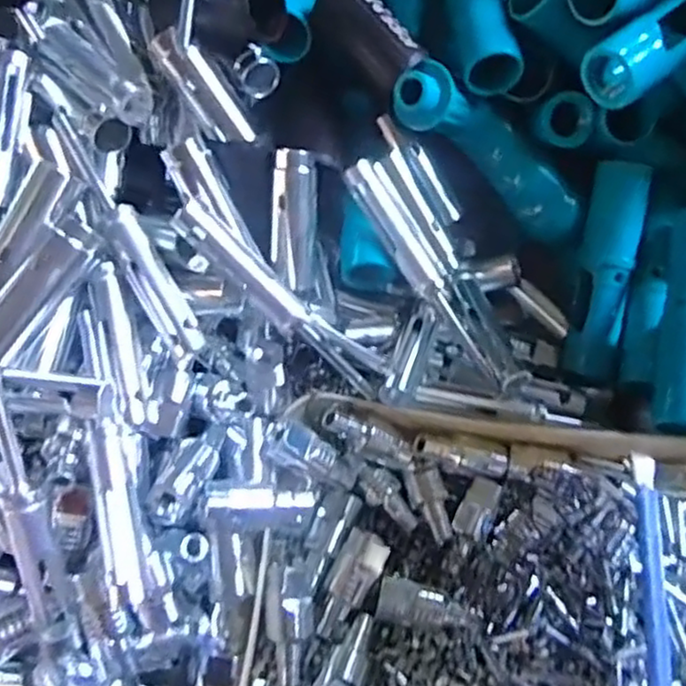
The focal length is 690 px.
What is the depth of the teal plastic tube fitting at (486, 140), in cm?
37.6
